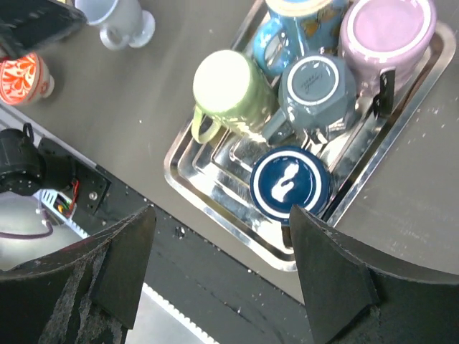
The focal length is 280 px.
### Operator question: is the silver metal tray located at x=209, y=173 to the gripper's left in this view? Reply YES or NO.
YES

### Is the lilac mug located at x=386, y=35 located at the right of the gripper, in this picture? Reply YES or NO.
YES

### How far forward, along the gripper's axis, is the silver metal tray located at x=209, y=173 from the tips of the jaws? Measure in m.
Approx. 0.191 meters

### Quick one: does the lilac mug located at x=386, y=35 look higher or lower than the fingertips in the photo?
Higher

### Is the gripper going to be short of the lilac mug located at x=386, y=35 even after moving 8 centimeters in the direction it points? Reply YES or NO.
YES

